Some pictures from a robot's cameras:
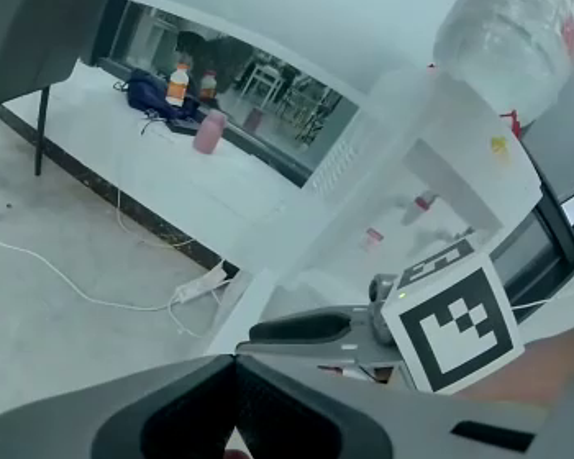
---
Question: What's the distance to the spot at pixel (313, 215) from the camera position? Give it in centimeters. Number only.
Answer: 48.7

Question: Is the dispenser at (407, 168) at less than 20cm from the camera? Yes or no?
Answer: no

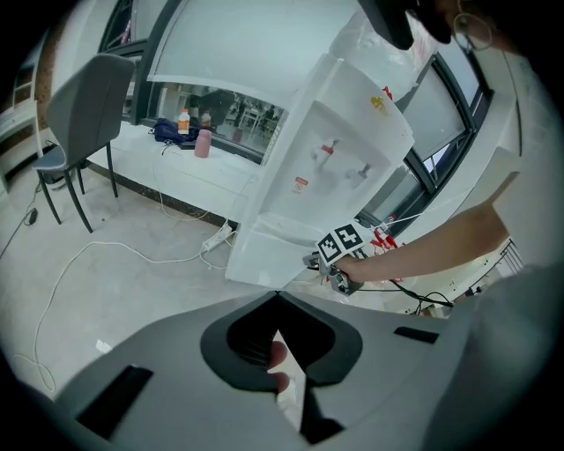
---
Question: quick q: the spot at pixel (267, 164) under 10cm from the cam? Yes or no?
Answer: no

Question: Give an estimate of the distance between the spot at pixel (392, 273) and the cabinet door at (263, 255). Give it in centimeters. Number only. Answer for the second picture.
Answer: 38.1

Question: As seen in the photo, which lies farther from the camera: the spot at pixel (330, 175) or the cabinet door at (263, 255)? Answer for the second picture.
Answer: cabinet door at (263, 255)

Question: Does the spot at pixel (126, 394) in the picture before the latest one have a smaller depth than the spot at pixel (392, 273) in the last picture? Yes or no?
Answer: yes

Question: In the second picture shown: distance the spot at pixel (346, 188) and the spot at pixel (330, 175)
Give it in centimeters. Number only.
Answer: 6.4

